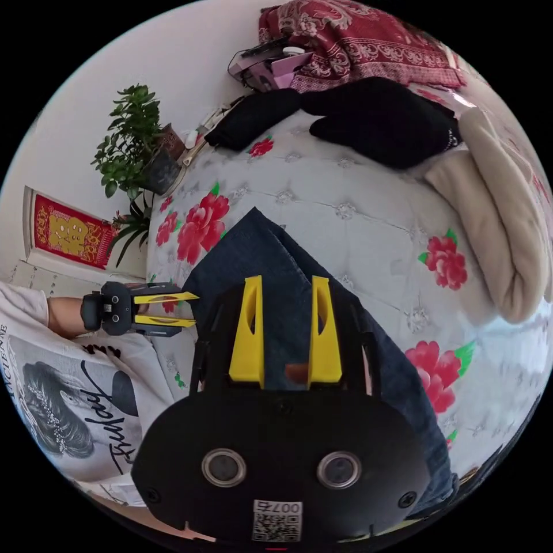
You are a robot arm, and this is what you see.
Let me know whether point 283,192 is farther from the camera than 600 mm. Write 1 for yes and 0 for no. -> 0
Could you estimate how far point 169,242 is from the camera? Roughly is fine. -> 41 cm
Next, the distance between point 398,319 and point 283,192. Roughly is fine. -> 28 cm
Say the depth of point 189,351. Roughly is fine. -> 30 cm
